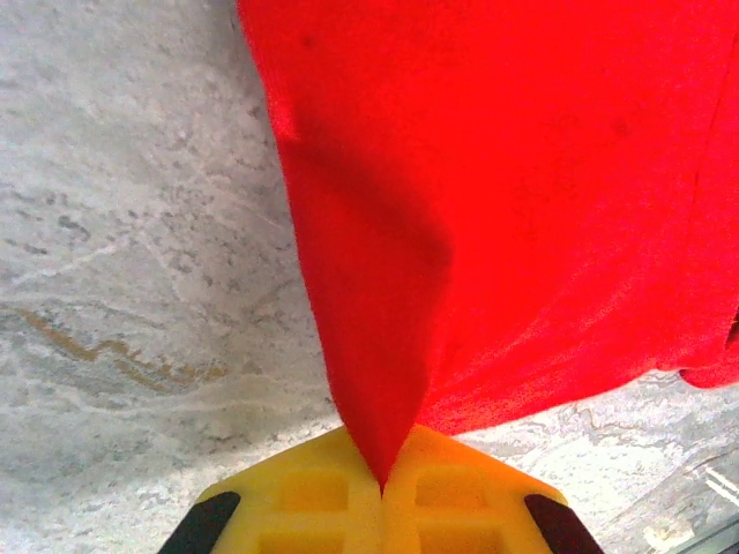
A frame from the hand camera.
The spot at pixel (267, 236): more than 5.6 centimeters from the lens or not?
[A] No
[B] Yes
B
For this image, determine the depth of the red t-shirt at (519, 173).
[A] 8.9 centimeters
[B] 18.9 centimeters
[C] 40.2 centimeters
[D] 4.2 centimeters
A
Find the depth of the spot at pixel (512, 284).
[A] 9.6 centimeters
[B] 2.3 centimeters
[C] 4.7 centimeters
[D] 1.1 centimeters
A
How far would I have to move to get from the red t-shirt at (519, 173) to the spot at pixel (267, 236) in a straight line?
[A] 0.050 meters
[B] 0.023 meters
A
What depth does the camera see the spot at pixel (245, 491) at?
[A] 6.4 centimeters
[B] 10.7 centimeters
A
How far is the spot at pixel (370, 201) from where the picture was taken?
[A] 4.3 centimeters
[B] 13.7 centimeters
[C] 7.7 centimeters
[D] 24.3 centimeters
C
